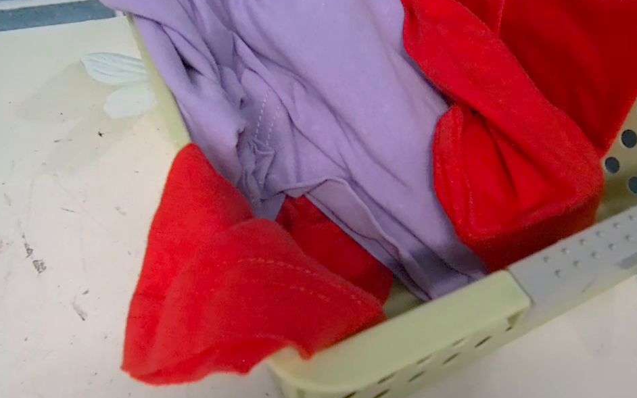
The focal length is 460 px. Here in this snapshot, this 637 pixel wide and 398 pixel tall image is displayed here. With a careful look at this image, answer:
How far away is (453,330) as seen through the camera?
0.349ft

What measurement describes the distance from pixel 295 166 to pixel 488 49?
100 mm

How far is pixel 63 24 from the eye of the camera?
14.48 inches

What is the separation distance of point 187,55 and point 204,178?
0.222 ft

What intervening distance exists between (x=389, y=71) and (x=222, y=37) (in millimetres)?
75

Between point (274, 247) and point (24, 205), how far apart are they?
0.652ft

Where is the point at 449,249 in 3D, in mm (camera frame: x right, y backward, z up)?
(58, -201, -21)

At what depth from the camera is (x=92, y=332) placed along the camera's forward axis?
0.647 ft

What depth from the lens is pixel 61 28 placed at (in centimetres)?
36.4

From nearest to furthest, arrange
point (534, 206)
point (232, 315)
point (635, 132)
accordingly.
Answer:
point (232, 315)
point (534, 206)
point (635, 132)

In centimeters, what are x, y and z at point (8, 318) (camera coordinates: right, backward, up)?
(-13.9, -20.1, -5.0)

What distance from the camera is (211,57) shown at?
0.190 m

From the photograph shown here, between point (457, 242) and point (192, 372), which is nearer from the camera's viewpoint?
point (192, 372)

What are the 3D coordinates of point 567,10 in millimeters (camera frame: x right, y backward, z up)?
(121, -226, 86)

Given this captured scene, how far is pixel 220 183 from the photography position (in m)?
0.136

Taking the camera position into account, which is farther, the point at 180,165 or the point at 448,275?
the point at 448,275

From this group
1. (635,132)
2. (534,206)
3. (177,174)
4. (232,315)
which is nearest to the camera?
(232,315)

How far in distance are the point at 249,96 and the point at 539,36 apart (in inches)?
6.10

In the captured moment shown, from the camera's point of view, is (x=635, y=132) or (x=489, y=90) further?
(x=635, y=132)

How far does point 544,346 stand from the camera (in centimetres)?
19.8

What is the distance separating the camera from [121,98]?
0.308 m

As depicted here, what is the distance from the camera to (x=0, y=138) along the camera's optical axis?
280 mm

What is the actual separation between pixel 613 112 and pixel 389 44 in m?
0.111
